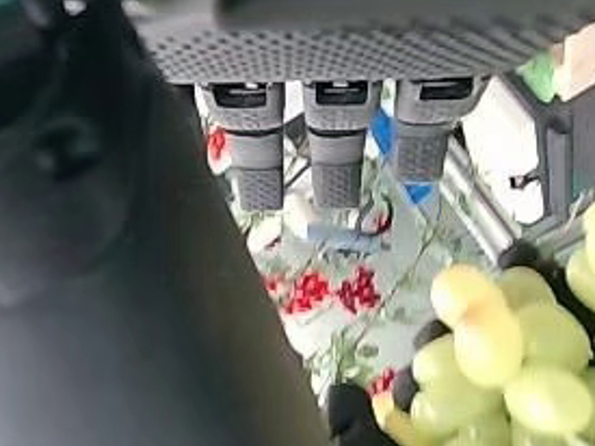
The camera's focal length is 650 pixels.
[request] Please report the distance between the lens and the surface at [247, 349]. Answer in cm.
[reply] It's about 6.4 centimetres away.
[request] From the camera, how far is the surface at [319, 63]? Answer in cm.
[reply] 9.3 centimetres, roughly.
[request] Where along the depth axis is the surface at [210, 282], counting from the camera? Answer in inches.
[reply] Roughly 2.4 inches.
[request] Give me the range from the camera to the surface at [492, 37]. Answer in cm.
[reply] I'd say 7.6 centimetres.
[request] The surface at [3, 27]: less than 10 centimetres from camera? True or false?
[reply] True
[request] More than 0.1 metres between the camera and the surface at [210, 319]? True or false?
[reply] False
